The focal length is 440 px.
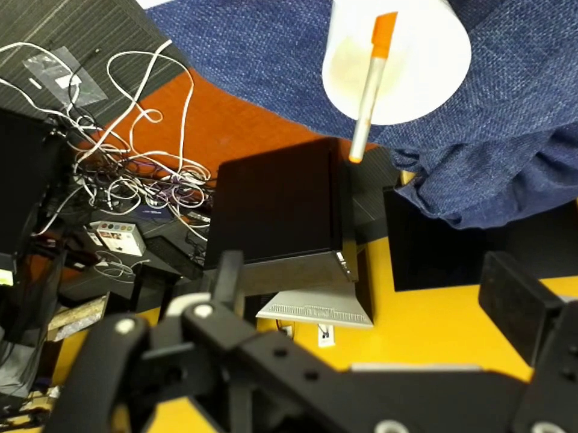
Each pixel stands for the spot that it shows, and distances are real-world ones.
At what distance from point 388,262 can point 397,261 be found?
424 millimetres

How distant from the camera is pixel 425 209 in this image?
694 mm

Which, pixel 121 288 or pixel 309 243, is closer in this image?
pixel 309 243

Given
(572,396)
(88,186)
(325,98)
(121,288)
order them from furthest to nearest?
(121,288), (88,186), (325,98), (572,396)

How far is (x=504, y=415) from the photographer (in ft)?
0.273

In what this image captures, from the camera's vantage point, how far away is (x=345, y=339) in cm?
170.1

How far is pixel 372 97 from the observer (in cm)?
30.8

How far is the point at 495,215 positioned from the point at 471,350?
0.871 metres

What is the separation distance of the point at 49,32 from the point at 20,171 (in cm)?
43.3

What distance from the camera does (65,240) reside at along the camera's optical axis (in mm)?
2058

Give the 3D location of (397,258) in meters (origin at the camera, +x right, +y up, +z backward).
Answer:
(0.325, -0.126, -1.342)

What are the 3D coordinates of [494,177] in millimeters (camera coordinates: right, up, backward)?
(284, 54, -620)

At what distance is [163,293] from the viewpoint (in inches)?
96.66

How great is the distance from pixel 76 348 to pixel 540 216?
2927 millimetres

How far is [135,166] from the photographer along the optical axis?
65.56 inches

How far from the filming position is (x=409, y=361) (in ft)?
4.926

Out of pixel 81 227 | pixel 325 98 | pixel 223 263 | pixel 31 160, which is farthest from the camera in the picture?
pixel 81 227

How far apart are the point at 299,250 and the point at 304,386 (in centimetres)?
120.3

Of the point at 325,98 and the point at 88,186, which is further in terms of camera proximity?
the point at 88,186

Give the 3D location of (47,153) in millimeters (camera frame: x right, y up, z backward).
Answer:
(-786, 205, -1423)

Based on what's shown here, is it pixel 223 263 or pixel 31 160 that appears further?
pixel 31 160

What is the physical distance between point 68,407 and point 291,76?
0.360 metres

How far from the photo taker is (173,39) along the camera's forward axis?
371mm
